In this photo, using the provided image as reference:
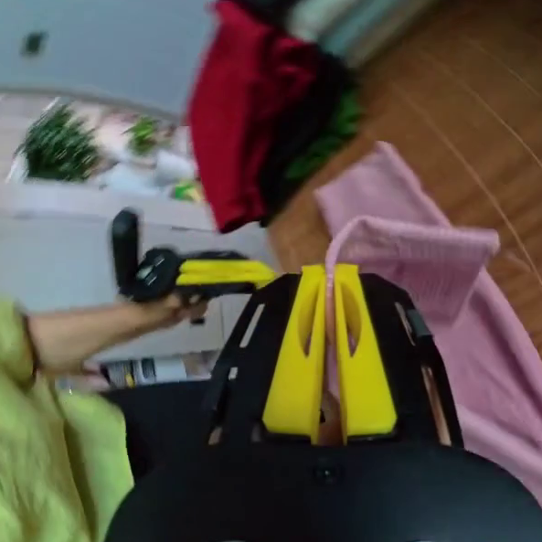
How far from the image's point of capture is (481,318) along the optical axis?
19.9 cm

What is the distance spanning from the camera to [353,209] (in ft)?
1.135

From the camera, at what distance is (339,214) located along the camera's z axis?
36.5cm

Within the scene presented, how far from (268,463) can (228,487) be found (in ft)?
0.034

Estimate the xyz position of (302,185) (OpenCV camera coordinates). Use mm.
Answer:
(52, -150, 432)

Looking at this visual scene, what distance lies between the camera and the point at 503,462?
15.1 centimetres

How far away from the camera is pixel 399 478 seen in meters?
0.037

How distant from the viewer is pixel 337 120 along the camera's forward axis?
36.3 cm

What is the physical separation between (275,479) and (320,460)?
0.011 m

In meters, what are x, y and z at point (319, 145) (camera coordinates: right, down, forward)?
(0.073, -0.211, 0.397)

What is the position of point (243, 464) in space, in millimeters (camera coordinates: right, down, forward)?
(-8, 42, 48)

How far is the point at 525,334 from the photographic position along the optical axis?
15.9 centimetres

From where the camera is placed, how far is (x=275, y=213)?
495 millimetres

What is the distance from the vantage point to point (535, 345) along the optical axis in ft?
0.511

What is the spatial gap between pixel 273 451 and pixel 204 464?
0.017 m

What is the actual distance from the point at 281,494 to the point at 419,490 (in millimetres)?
29
